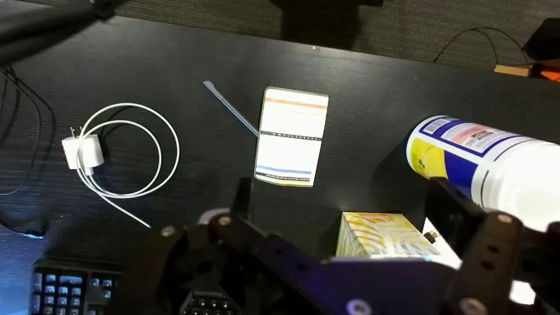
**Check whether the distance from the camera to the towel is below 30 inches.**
I can't see the towel here.

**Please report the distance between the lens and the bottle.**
Around 16.4 inches.

